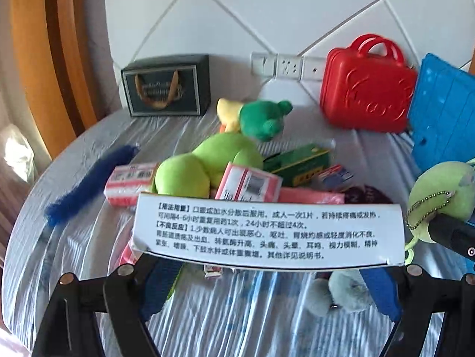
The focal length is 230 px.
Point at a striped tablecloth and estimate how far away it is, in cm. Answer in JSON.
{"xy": [231, 327], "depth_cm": 25.8}
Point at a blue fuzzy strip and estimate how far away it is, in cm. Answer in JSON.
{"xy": [87, 185], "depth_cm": 41.1}
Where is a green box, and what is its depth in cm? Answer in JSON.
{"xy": [298, 163], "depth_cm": 45.2}
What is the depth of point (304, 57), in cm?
67.4
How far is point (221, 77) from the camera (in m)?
0.721
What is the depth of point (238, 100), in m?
0.776
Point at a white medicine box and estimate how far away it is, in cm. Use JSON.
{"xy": [269, 230], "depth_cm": 7.4}
